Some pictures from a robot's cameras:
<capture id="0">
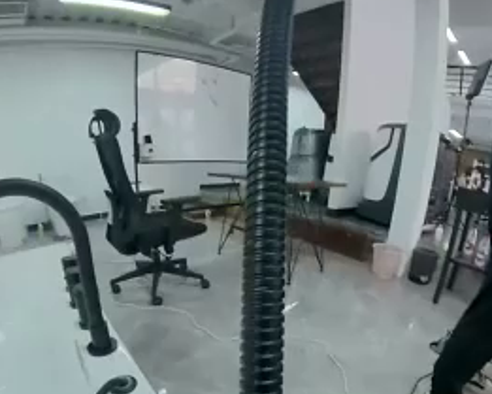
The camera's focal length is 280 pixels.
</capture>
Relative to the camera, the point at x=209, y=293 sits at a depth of 6 feet.
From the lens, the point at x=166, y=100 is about 8 feet away.
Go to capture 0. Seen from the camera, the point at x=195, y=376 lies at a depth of 3 feet.
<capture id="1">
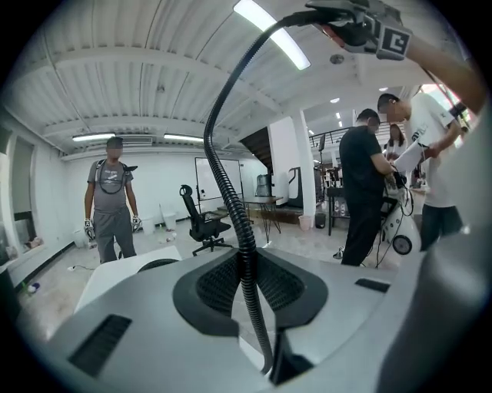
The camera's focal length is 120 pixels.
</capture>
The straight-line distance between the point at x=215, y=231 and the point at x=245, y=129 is 10 feet.
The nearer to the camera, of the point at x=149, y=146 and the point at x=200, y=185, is the point at x=200, y=185.
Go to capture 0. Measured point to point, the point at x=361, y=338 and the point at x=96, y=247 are 8 feet apart.
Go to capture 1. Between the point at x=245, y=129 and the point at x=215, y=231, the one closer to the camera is the point at x=215, y=231.
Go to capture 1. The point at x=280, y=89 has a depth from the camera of 6 feet.
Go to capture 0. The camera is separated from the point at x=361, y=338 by 4 feet.
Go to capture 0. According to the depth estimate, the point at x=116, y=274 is 7 feet from the camera.
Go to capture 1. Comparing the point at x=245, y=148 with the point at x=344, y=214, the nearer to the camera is the point at x=344, y=214.
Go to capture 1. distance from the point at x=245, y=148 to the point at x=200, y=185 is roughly 11 feet
